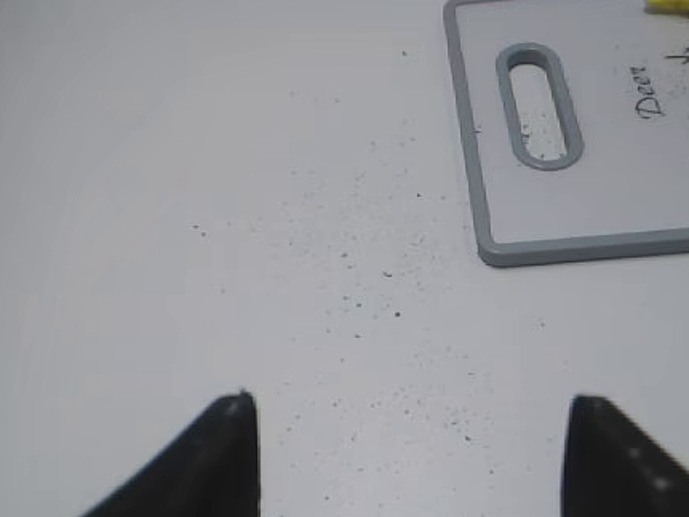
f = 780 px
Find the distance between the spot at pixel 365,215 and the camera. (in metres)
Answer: ~0.438 m.
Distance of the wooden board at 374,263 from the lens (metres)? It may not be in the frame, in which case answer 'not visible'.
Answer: not visible
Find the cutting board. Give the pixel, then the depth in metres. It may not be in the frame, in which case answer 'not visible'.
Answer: 680,228, 0.398 m
